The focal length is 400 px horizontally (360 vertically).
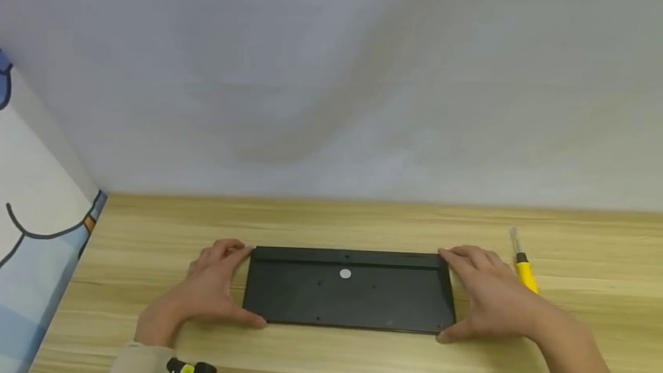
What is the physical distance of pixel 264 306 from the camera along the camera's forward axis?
0.539 metres

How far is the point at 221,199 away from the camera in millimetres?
646

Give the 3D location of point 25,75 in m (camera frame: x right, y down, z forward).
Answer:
(-0.399, -0.162, 0.498)

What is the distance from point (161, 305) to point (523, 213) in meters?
0.526

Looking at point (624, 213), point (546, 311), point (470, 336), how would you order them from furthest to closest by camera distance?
point (624, 213), point (470, 336), point (546, 311)

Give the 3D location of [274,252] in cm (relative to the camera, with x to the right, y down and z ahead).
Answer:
(-8.6, 11.1, 59.8)

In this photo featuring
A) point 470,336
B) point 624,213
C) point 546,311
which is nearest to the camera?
point 546,311

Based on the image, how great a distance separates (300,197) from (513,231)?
320 millimetres

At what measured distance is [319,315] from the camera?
0.532 metres

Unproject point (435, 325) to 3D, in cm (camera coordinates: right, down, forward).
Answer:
(13.4, 19.9, 52.8)

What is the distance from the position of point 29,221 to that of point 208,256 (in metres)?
0.251

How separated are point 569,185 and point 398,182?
22.7cm

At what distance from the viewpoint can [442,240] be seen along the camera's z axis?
2.030 ft

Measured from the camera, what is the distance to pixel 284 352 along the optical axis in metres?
0.495

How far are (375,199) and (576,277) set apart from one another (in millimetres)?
295

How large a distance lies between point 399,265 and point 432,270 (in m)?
0.047

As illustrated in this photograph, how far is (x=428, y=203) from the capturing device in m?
0.643

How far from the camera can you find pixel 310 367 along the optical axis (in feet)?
1.591

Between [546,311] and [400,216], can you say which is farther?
[400,216]

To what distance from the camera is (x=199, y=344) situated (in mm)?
499

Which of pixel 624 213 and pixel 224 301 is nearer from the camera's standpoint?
pixel 224 301

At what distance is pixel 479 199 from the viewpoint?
2.069 feet
